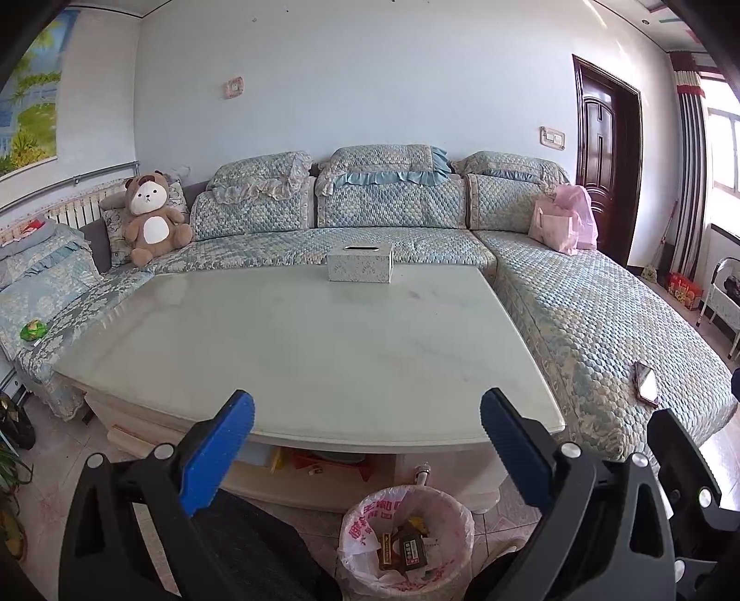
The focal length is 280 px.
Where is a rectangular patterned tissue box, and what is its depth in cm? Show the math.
Pixel: (361, 264)
Edge pixels: (326, 263), (392, 263)
Span in pixels = 392 - 326 = 66 px
Real span ≈ 19.6 cm
Depth = focal length × real span / span in pixels = 280 × 19.6 / 66 = 83.2 cm
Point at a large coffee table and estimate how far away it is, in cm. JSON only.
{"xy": [315, 352], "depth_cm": 57.0}
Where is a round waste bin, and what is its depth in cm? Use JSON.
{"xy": [407, 541], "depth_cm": 48.8}
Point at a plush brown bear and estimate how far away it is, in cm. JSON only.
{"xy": [153, 220], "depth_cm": 144.3}
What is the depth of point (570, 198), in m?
1.240
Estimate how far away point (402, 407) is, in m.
0.440
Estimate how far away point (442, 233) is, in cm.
150.6
